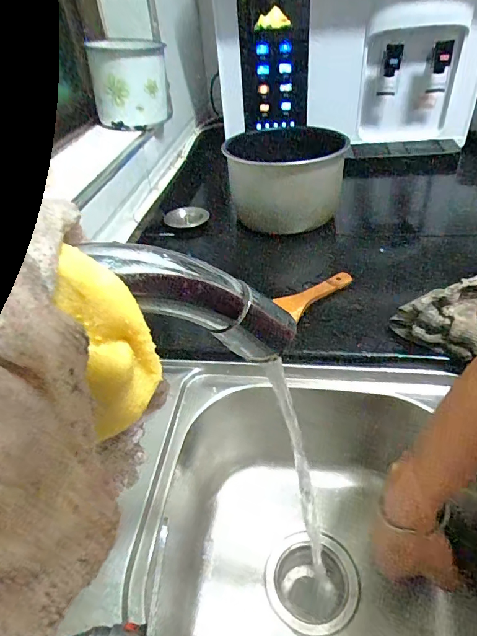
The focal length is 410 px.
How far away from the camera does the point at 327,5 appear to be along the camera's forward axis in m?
0.897

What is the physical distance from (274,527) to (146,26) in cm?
88.6

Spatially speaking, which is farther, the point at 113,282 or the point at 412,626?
the point at 412,626

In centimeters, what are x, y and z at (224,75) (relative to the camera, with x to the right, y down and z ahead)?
(-3.1, -54.8, 93.5)

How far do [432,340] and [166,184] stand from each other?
57.1 cm

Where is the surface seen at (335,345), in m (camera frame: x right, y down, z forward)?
(0.119, 0.034, 0.507)

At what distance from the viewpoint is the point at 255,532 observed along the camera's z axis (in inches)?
21.17

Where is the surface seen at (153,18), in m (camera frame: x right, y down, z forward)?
(-0.157, -0.555, 0.768)

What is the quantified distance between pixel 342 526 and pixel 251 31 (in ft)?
3.068

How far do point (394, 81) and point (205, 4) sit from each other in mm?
426

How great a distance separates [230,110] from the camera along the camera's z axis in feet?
3.220

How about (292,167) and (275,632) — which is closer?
(275,632)

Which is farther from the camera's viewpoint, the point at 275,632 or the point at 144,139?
the point at 144,139

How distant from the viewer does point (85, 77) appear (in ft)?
2.232

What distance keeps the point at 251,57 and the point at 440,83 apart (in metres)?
0.406

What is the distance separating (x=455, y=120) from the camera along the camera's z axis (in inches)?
42.82

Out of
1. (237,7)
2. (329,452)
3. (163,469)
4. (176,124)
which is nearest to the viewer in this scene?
(163,469)

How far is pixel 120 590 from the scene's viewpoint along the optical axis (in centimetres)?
34.1

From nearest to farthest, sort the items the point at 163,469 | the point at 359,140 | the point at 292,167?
the point at 163,469, the point at 292,167, the point at 359,140

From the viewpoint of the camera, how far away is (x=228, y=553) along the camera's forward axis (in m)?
0.510

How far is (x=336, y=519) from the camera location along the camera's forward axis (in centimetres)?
53.6

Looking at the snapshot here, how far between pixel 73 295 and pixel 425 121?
1.099 metres

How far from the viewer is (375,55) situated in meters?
0.876
